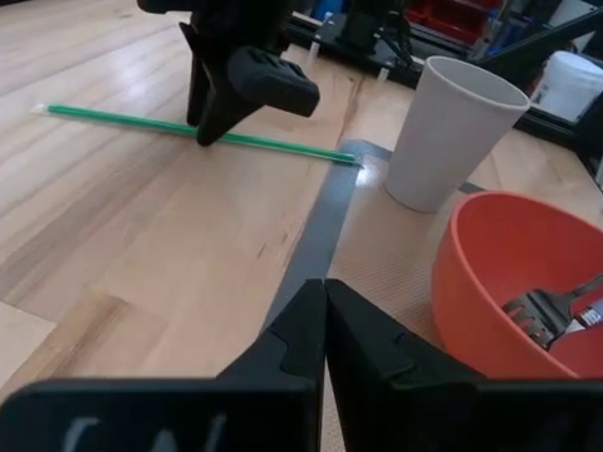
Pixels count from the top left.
Query: Guess how far the point at x=432, y=195 is from the lens.
A) 342 mm B) 192 mm C) 612 mm
Result: A
Query: How far into the scene is the point at x=194, y=308, counting from the camera?
A) 309 mm B) 155 mm C) 110 mm D) 219 mm
Result: D
Query: Of the point at x=510, y=265 and the point at x=147, y=124, which has the smaller depth?
A) the point at x=510, y=265 B) the point at x=147, y=124
Result: A
Query: Tell me the distance from the camera to the point at x=341, y=121.
A) 264 mm B) 452 mm
Result: B
Query: Now find how far the point at x=510, y=265 is from the point at x=27, y=263.
A) 200 mm B) 133 mm C) 301 mm D) 452 mm
Result: C
Query: If I'm looking through this camera, how far away is the point at x=117, y=113?
A) 338 mm B) 172 mm C) 88 mm D) 664 mm
Result: A
